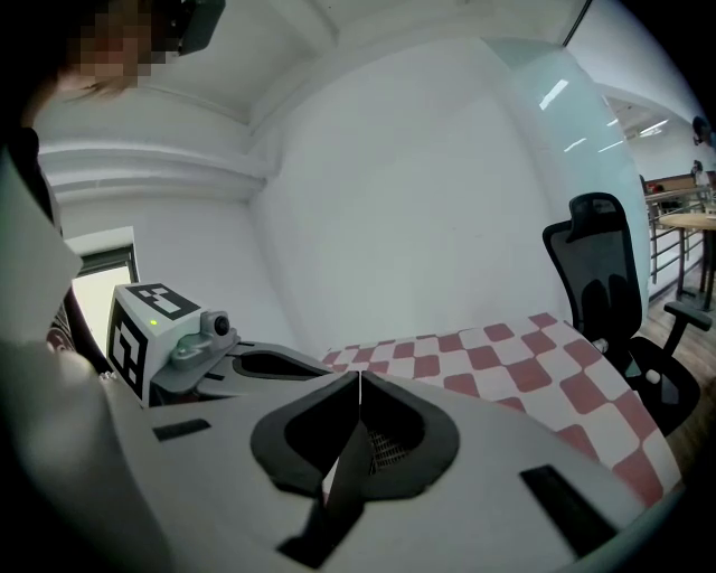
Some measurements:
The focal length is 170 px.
What's the distance to the bench near (505, 348) from the camera position? Somewhere near 12.4 inches.
If I'm looking through this camera, how far away is the surface at (345, 216)? 43.6 inches, roughly.
How far back from the lens is the surface at (365, 325)? 50.3 inches.
Work out how far the surface at (380, 251) is from the camera's viewpoint. The camera is 42.5 inches from the surface at (380, 251).
How far away from the viewer does the surface at (228, 218) sit? 49.4 inches.
How far is the surface at (228, 218) to the surface at (365, 325)? My estimate is 60.8 inches.
Depth-wise, which is further back, the surface at (421, 281) or the surface at (276, 268)? I'd go with the surface at (276, 268).
What's the camera depth reading for the surface at (316, 325)? It's 58.3 inches away.
